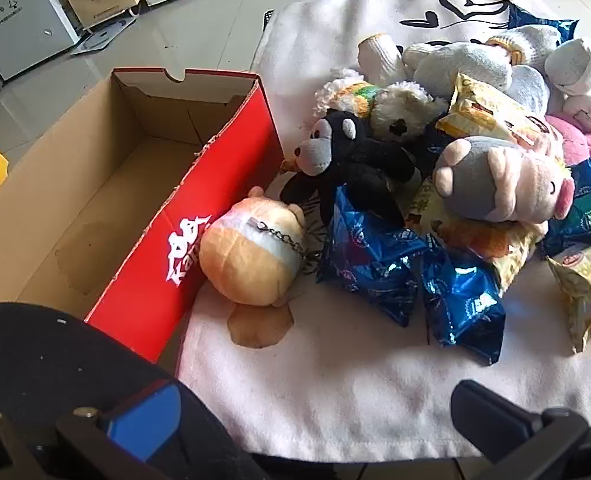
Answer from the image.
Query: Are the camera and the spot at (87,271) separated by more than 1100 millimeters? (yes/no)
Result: No
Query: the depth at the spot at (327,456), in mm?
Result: 294 millimeters
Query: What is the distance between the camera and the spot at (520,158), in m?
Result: 0.270 meters
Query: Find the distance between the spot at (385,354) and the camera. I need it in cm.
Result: 32.7 centimeters
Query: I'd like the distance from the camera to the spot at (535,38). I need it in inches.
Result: 14.7 inches
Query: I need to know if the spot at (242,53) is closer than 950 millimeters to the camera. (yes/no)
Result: No
